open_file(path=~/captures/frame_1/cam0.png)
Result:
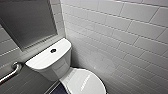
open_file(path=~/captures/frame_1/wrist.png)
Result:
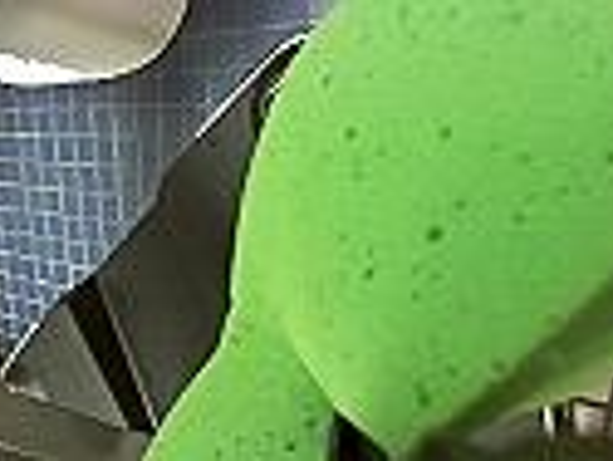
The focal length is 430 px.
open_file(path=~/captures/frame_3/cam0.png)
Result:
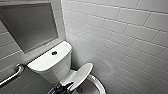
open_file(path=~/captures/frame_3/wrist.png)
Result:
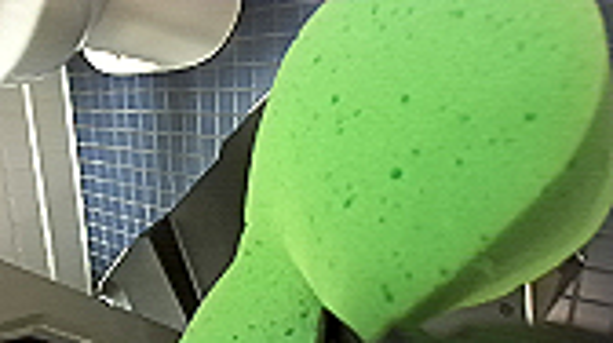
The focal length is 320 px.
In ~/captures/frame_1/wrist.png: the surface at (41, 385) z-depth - 0.517 m.
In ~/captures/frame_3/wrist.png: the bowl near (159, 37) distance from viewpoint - 0.580 m.
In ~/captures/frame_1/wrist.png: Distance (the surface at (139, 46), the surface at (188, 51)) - 0.073 m.
